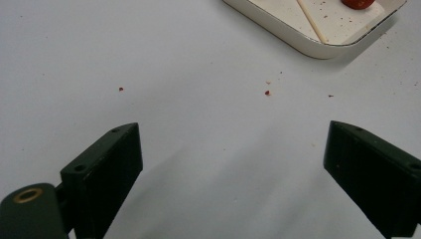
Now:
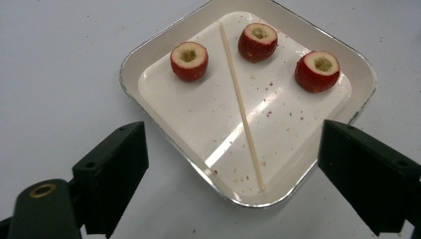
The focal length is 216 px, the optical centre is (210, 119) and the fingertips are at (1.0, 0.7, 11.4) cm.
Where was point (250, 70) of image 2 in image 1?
out of view
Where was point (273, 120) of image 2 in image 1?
[329, 20]
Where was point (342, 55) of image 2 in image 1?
out of view
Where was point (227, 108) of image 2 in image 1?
[293, 10]
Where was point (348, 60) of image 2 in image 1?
out of view
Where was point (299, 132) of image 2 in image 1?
[350, 28]
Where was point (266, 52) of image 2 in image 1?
out of view
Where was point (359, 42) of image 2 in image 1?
out of view
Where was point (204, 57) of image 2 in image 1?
out of view
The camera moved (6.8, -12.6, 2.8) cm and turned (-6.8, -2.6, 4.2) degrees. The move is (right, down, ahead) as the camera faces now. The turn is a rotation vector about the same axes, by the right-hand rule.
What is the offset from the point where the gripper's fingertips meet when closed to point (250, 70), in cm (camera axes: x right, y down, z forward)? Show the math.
In image 1: out of view, so can't triangulate
Depth ≈ 17.8 cm
Right of the camera = (x - centre x) * depth / focal length = (250 - 210) * 17.8 / 216 = 3.3 cm
Down from the camera = (y - centre y) * depth / focal length = (70 - 119) * 17.8 / 216 = -4.0 cm
From the fingertips = (right, down, depth) - fingertips = (3.3, -4.0, 17.8) - (1.0, 0.7, 11.4) = (2.3, -4.7, 6.4) cm
Between the fingers? no
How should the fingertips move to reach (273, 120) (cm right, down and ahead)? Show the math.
In image 1: (329, 20)
Lens distortion: small
Corrected for the turn = (329, 20) rotated by (6.8, 2.6, -4.2) degrees = (342, -26)
Shift in y = -26 - 120 = -146 px
Pixels from centre = -26 - 119 = -145 px
Depth = (focal length * move down - pixels from centre * move ahead) / shift = (216 * (-12.6) - (-145) * 2.8) / (-146) = (-2721.6 - (-406)) / (-146) = -2315.6 / (-146) = 15.9 cm
Right of the camera = (x - centre x) * depth / focal length = (273 - 210) * 15.9 / 216 = 4.6 cm
Down from the camera = (y - centre y) * depth / focal length = (120 - 119) * 15.9 / 216 = 0.1 cm
From the fingertips = (right, down, depth) - fingertips = (4.6, 0.1, 15.9) - (1.0, 0.7, 11.4) = (3.6, -0.6, 4.5) cm
Between the fingers? no
